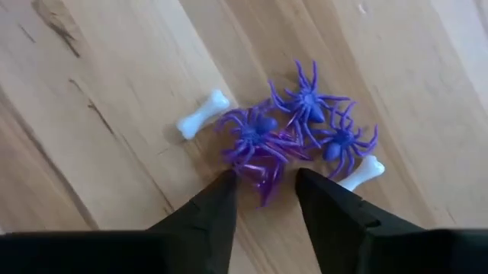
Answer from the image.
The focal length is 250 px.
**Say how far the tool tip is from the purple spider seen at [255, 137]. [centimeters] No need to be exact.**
About 2 centimeters

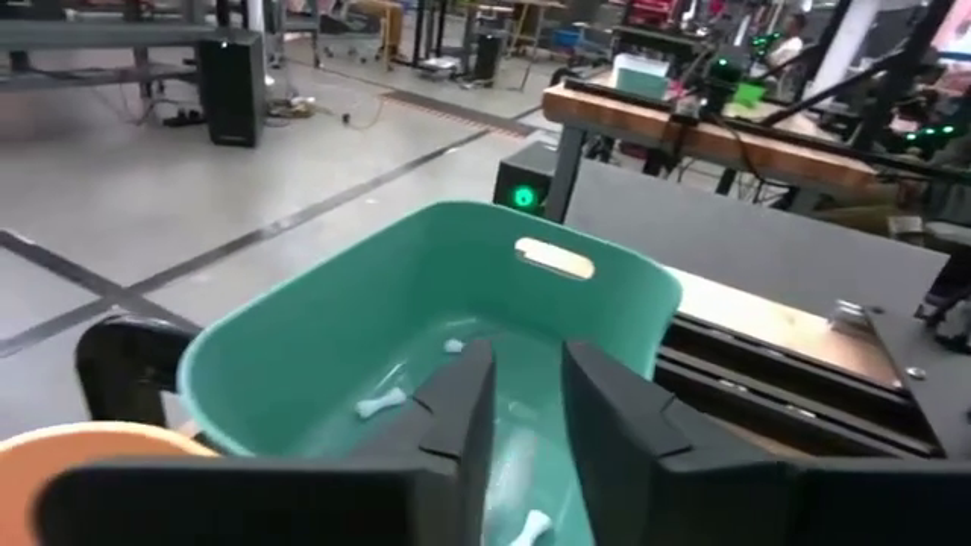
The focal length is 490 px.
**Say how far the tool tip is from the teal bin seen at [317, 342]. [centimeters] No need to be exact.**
About 13 centimeters

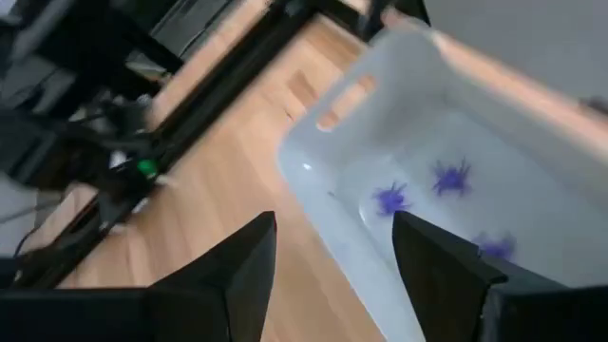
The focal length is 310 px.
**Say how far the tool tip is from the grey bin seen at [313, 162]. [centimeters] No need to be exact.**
About 14 centimeters

